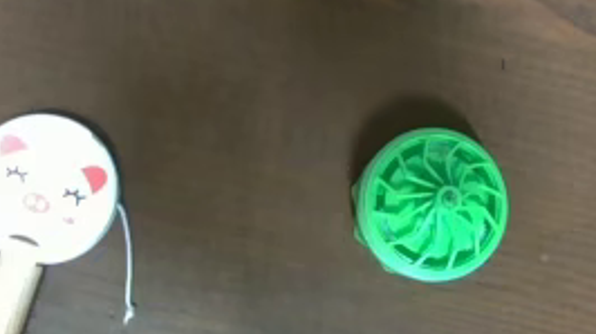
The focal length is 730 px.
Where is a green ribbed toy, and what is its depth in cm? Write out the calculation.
Pixel: (433, 207)
Edges: (379, 260), (486, 152)
Apparent span = sqrt((486 - 379)**2 + (260 - 152)**2) = 152 px
Real span ~ 5.1 cm
Distance = focal length * real span / apparent span = 730 * 5.1 / 152 = 24.5 cm
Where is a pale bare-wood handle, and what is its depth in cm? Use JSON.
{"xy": [14, 276], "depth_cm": 24.0}
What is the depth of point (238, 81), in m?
0.261
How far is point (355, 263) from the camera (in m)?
0.267
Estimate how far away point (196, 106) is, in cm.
25.9
